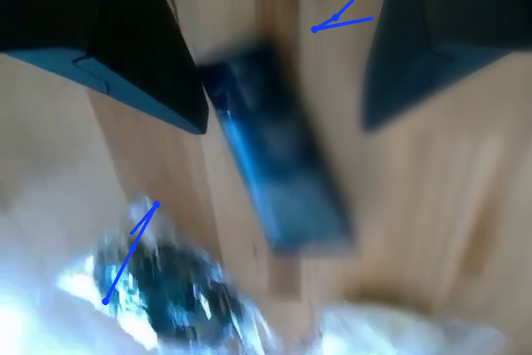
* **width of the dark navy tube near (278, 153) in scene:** 33mm
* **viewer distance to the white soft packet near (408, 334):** 178mm
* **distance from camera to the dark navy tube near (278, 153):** 119mm
